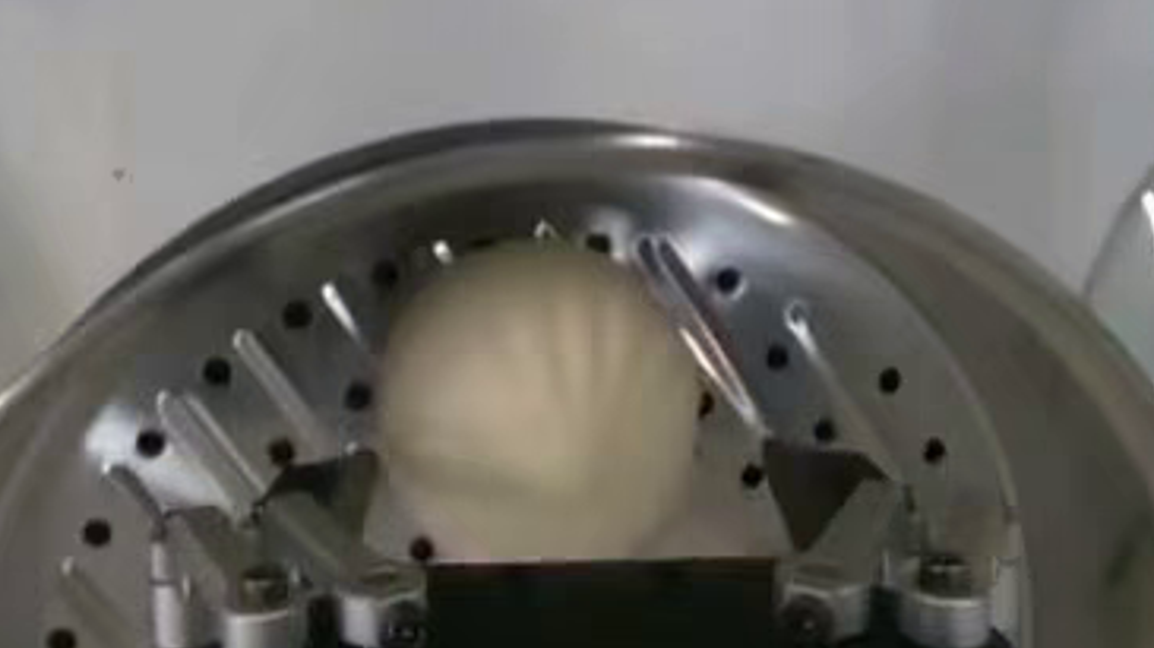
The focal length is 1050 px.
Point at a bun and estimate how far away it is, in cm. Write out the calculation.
Location: (535, 406)
Opposite edges: (377, 401), (700, 401)
Span in pixels = 700 - 377 = 323 px
Actual span ≈ 7.2 cm
Distance = focal length × actual span / span in pixels = 1050 × 7.2 / 323 = 23.4 cm
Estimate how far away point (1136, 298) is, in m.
0.461
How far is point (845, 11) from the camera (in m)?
0.422
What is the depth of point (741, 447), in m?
0.271
